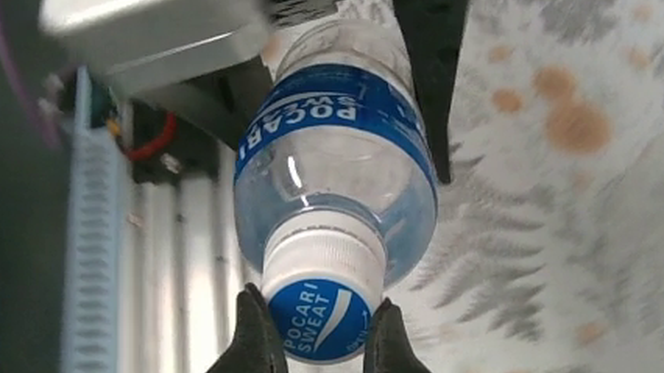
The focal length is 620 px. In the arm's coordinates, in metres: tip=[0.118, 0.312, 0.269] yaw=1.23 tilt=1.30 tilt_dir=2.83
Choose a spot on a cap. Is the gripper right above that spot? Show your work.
Cap: pixel (326, 258)
Where the gripper would land: (334, 312)
Offset right in the image ≈ 0.000 m
Offset up in the image ≈ 0.006 m
Image right, in the arm's axes = (cos(yaw), sin(yaw)) = (cos(1.23), sin(1.23)) = (0.334, 0.942)
Image up, in the arm's axes = (-sin(yaw), cos(yaw)) = (-0.942, 0.334)
Move = offset right × image right + offset up × image up = 0.000 × (0.334, 0.942) + 0.006 × (-0.942, 0.334) = (-0.006, 0.002) m
New position = tip + move = (0.118, 0.312) + (-0.006, 0.002) = (0.112, 0.314) m
Length of the move = √((-0.006)² + 0.002²) = 0.006 m
Lined up (within 0.02 m)? 0.006 < 0.02, so yes
